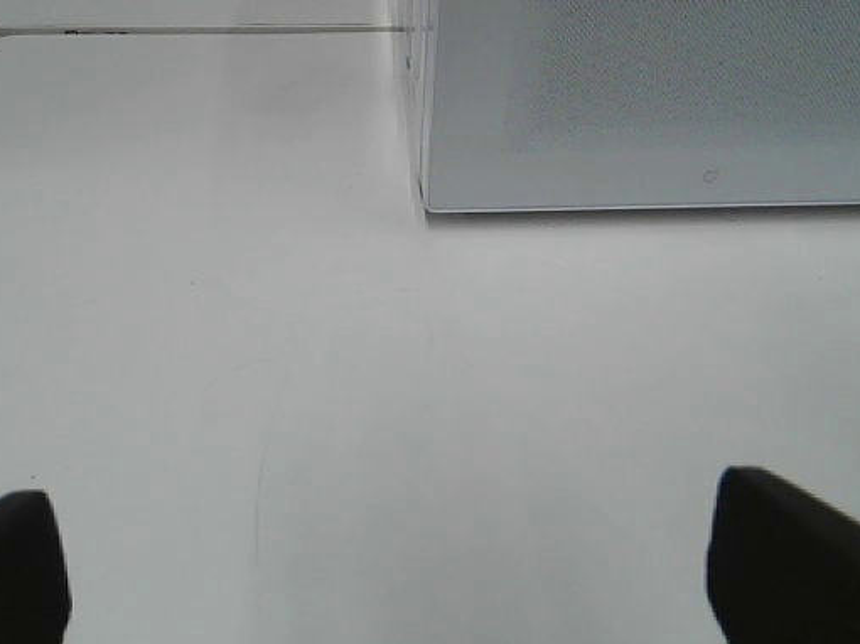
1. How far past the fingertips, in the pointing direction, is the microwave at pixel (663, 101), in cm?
Approximately 39.5 cm.
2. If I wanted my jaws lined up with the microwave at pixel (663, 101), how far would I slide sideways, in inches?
Maybe 6.3 in to the right.
